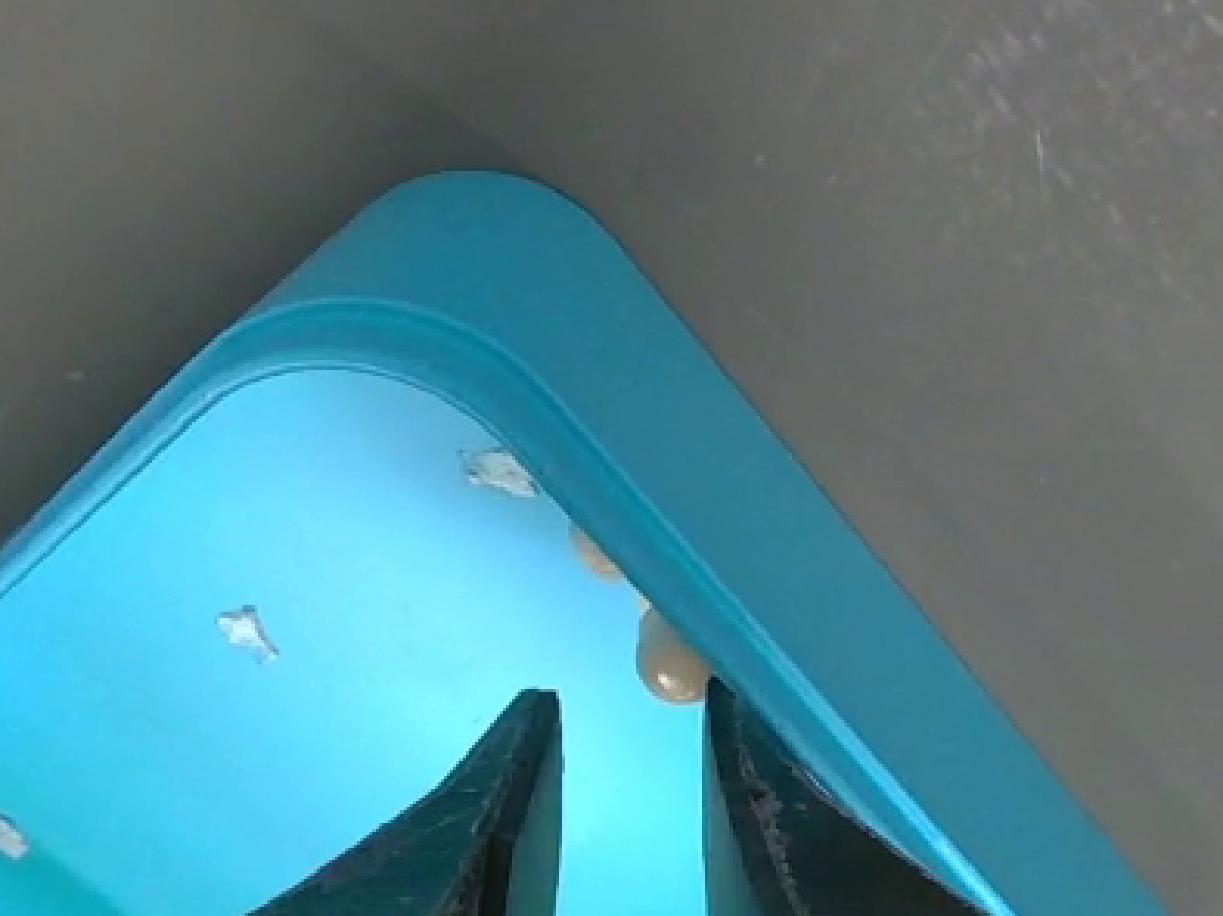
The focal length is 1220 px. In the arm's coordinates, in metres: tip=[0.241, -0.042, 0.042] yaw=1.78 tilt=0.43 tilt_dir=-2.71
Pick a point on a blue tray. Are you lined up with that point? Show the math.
Blue tray: at (66, 762)
Going straight down, the gripper lands at: (656, 599)
Offset right in the picture ≈ -0.098 m
Offset up in the picture ≈ -0.037 m
Picture right, in the arm's axes = (cos(yaw), sin(yaw)) = (cos(1.78), sin(1.78)) = (-0.208, 0.978)
Picture up, in the arm's axes = (-sin(yaw), cos(yaw)) = (-0.978, -0.208)
Move = offset right × picture right + offset up × picture up = -0.098 × (-0.208, 0.978) + (-0.037) × (-0.978, -0.208) = (0.057, -0.088) m
Target = tip + move = (0.241, -0.042) + (0.057, -0.088) = (0.298, -0.130) m
Length of the move = √(0.057² + (-0.088)²) = 0.105 m
Lined up (within 0.02 m)? 0.105 ≥ 0.02, so no
